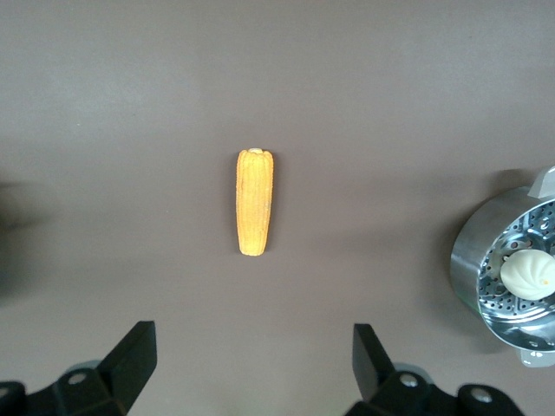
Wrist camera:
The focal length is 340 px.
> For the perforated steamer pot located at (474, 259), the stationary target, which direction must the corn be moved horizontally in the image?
right
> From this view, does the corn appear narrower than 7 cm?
Yes.
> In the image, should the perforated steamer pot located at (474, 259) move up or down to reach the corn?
up
